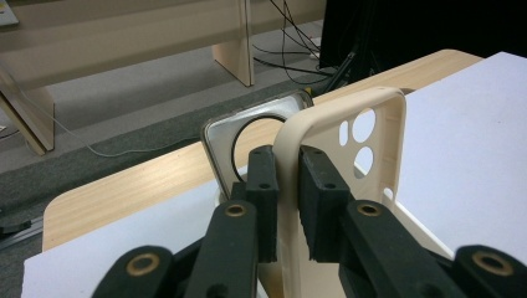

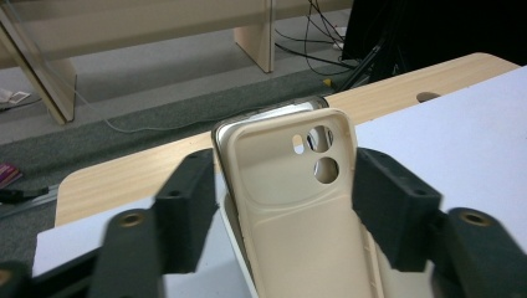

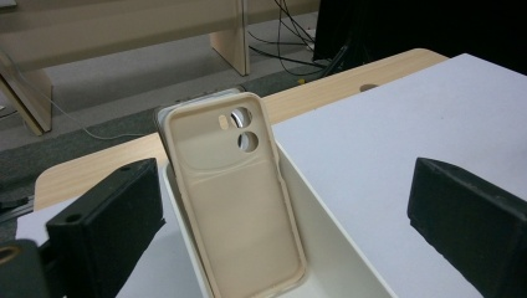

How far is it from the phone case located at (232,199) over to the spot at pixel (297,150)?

About 162 millimeters, straight-line.

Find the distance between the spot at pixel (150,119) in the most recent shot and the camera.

That's 1530 millimeters.

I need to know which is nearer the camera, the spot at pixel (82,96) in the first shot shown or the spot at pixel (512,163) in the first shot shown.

That would be the spot at pixel (512,163) in the first shot shown.

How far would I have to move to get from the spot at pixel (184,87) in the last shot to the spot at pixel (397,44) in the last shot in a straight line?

It's about 1260 millimeters.

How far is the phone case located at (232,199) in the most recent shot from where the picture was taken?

222 millimeters.

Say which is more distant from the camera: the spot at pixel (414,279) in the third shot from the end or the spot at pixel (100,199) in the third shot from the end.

The spot at pixel (100,199) in the third shot from the end.

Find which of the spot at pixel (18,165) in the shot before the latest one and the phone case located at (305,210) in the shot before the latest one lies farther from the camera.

The spot at pixel (18,165) in the shot before the latest one, it's more distant.

